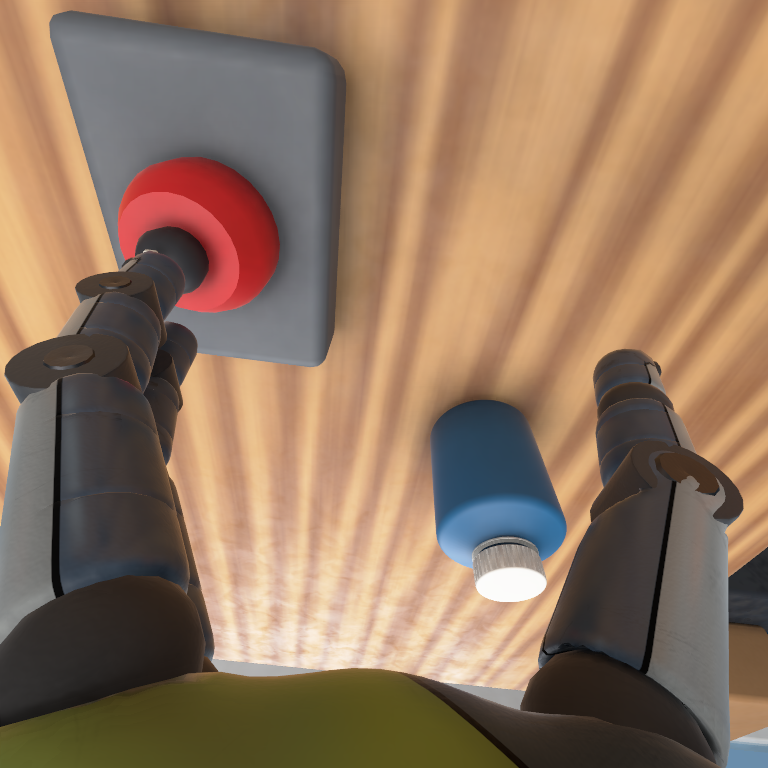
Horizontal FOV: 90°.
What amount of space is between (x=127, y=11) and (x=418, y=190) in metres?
0.164

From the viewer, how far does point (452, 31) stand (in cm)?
18.5

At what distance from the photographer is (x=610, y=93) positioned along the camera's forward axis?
196 millimetres

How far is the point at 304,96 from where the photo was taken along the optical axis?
0.163 m

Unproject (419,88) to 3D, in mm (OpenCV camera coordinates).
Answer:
(18, -152, 199)

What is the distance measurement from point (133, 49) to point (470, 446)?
27.0 centimetres

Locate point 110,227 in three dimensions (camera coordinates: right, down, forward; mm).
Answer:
(-142, -81, 200)

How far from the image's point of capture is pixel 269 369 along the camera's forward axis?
30.8cm

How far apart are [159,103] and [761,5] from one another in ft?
0.897

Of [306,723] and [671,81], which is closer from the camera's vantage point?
[306,723]

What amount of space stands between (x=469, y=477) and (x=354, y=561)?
11.18 inches

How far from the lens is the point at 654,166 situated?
21.4 centimetres

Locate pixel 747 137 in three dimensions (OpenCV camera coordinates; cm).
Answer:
(19.3, -13.1, 20.4)

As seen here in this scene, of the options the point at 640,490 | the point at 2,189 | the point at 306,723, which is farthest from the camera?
the point at 2,189

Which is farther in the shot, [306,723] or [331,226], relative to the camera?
[331,226]

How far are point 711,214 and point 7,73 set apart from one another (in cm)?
39.8

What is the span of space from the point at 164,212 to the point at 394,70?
0.442ft

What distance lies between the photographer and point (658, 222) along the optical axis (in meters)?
0.231

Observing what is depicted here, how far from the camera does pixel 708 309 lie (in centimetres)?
26.1

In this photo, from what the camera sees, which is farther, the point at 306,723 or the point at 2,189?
the point at 2,189

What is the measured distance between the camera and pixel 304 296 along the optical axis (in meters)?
0.216

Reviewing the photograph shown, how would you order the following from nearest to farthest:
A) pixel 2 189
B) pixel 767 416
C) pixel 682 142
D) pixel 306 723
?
pixel 306 723 < pixel 682 142 < pixel 2 189 < pixel 767 416

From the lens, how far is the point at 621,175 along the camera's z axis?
0.217 m
